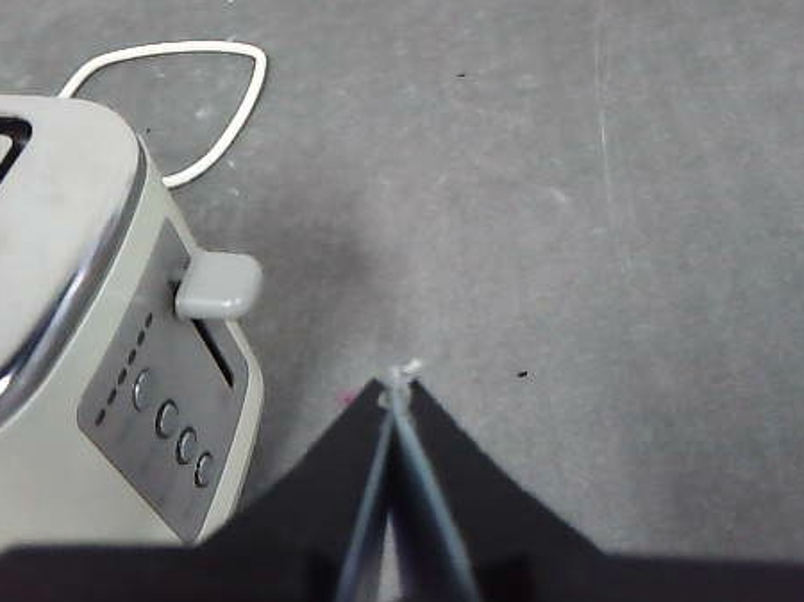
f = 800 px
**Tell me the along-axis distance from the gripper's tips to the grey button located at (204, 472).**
approx. 6.0in

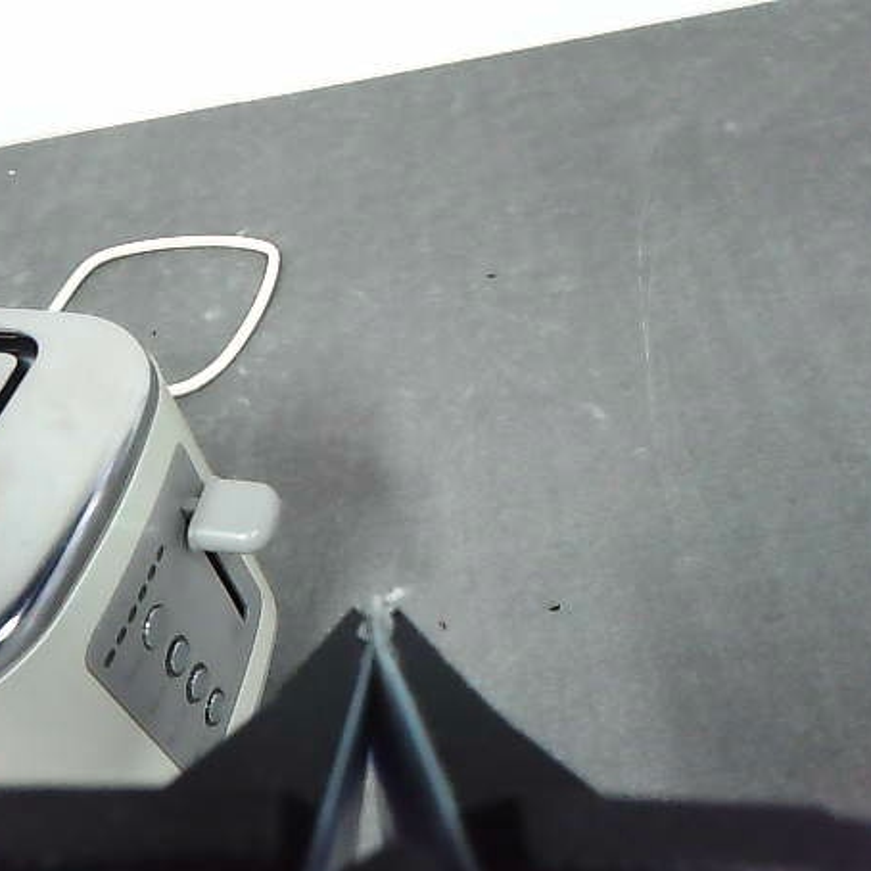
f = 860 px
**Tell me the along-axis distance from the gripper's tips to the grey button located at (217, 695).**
approx. 6.2in

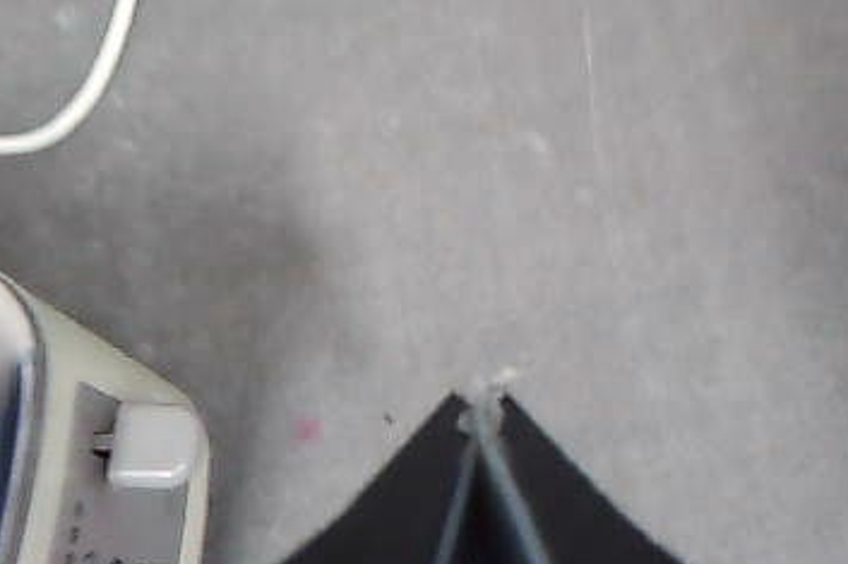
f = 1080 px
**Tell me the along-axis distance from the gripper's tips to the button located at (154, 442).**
approx. 7.3in

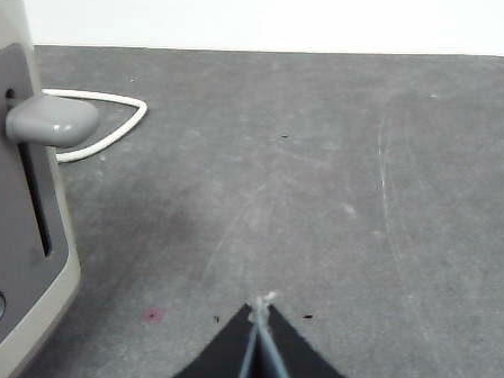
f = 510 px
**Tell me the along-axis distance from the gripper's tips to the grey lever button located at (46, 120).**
approx. 3.0in

